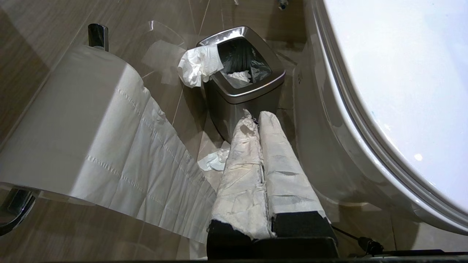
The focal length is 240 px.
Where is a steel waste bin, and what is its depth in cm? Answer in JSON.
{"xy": [243, 91], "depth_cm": 54.7}
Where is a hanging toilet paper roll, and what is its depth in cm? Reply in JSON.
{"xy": [73, 120], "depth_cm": 14.4}
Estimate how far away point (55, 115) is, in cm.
14.2
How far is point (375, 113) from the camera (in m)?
0.33
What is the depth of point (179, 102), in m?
0.56
